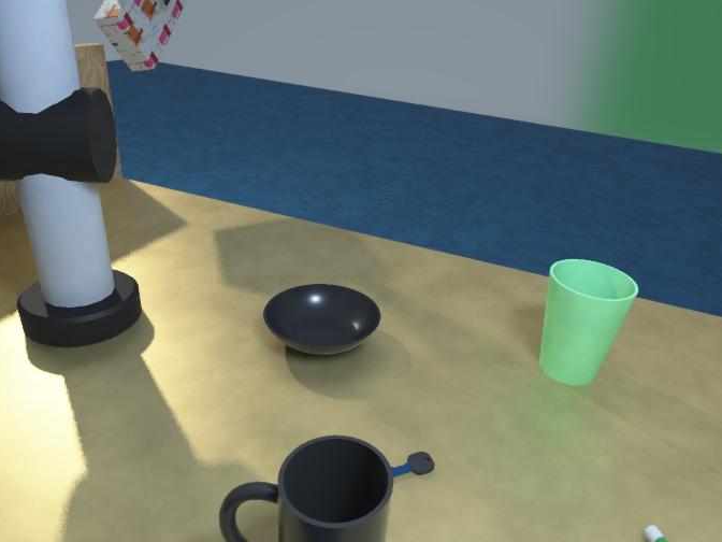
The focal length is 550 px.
farther object (the box at (x=139, y=28) | the cup at (x=582, y=318)): box
the key at (x=415, y=465) distance to camera (cm): 44.8
greater camera distance (the bowl at (x=321, y=317), the spot at (x=624, y=277)): bowl at (x=321, y=317)
the spot at (x=551, y=314) z distance from camera (cm): 53.9
